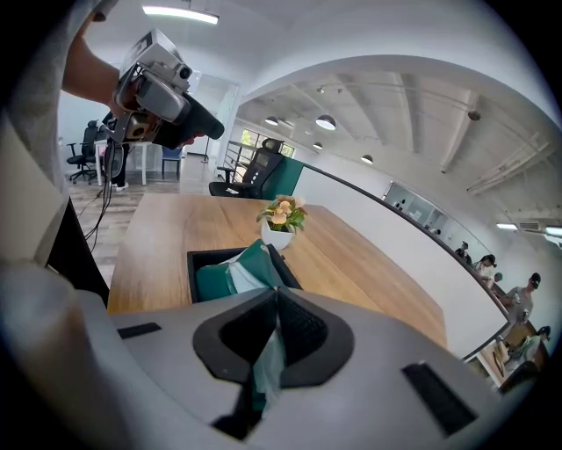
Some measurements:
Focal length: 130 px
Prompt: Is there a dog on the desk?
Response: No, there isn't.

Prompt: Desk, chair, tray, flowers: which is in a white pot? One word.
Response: Flowers

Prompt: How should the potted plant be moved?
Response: Grip the pot, keep it upright.

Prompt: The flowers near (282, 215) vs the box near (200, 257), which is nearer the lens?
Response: box

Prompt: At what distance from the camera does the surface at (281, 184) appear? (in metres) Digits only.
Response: 1.40

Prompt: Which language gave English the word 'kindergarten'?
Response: German

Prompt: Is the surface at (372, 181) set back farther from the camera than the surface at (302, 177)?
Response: Yes.

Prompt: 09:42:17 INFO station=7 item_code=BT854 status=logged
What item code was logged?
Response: The item code logged was BT854.

